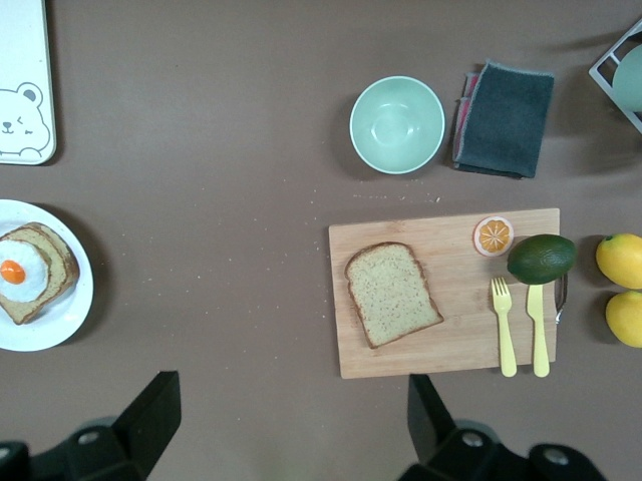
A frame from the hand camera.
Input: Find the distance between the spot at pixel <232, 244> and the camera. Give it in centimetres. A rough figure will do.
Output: 57
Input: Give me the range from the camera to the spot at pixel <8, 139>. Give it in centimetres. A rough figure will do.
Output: 54
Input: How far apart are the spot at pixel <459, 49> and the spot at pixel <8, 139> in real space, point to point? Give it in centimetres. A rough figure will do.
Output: 64
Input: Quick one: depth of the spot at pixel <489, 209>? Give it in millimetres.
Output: 558
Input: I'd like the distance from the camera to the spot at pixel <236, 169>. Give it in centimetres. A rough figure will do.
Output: 55
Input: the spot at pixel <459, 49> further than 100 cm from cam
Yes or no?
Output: No.
